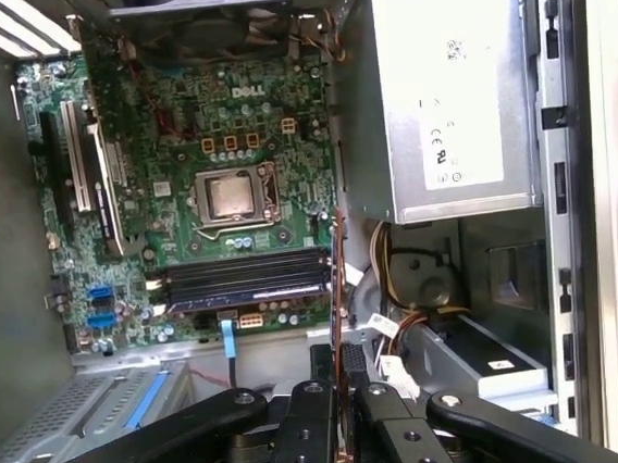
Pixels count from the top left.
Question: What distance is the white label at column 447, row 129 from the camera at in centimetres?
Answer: 22.6 centimeters

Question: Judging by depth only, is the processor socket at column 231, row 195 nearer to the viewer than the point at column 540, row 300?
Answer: no

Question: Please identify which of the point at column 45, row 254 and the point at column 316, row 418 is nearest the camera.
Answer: the point at column 316, row 418

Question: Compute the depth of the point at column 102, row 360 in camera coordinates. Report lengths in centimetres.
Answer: 37.2 centimeters

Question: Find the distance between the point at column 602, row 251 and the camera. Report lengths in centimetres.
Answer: 22.2 centimeters

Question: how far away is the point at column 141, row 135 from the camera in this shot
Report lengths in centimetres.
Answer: 35.1 centimeters

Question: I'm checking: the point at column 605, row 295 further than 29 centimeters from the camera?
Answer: no

